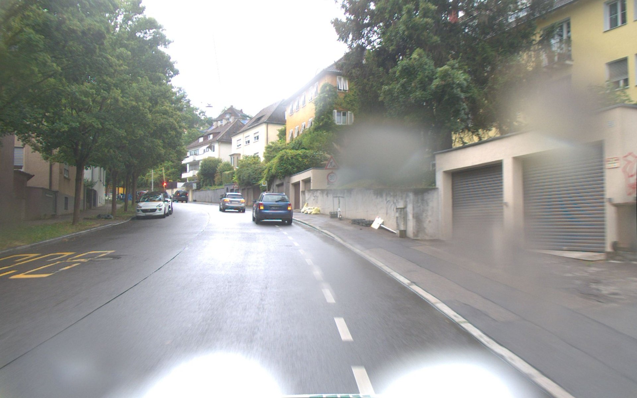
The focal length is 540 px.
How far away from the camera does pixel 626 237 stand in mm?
10157

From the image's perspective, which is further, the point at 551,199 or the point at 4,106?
the point at 4,106

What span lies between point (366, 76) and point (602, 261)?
1659 centimetres

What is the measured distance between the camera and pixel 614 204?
34.7 ft

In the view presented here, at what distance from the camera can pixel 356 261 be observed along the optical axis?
12445mm

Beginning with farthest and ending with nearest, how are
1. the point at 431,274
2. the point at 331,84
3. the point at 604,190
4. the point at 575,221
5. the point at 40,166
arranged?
the point at 331,84 → the point at 40,166 → the point at 575,221 → the point at 604,190 → the point at 431,274

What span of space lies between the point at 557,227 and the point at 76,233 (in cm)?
1651

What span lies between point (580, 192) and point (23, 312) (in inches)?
445

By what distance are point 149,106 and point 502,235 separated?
15085 mm

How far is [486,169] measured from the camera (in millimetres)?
15566

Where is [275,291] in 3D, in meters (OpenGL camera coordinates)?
(-0.75, -1.42, -8.33)

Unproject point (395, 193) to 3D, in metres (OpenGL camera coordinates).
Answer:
(2.63, 0.07, -19.67)

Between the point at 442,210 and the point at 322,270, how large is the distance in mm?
7421

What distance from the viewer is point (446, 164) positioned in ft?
55.8

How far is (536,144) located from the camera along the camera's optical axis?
13.1 metres

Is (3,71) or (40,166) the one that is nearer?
(3,71)

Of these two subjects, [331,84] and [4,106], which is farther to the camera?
[331,84]

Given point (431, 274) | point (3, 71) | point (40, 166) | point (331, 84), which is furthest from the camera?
point (331, 84)

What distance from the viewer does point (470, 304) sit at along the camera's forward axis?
758 centimetres

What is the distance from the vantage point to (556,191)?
1293 cm

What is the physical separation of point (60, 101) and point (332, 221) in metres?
12.5

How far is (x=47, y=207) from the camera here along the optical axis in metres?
29.6

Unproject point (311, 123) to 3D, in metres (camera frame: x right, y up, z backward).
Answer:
(-1.37, 7.38, -57.65)
